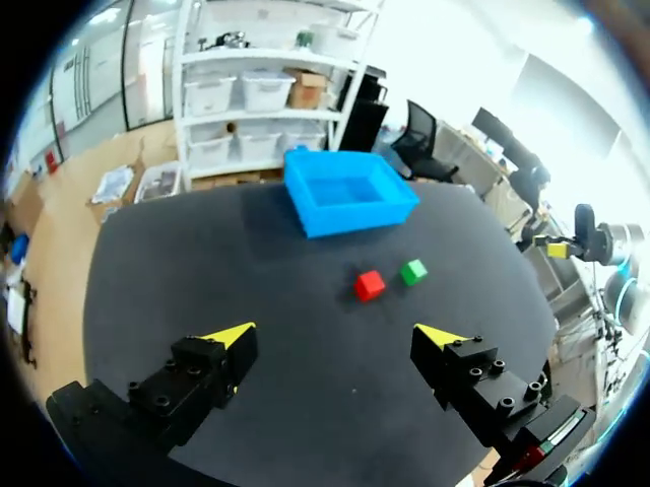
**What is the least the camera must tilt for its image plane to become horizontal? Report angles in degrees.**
40 deg

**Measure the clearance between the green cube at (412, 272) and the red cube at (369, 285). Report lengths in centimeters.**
6 centimeters

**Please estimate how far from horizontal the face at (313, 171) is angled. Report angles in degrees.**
85 deg

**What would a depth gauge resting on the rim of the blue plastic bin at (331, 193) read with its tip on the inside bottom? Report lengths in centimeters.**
7 centimeters

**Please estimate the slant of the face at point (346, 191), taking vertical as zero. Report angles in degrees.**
88 deg

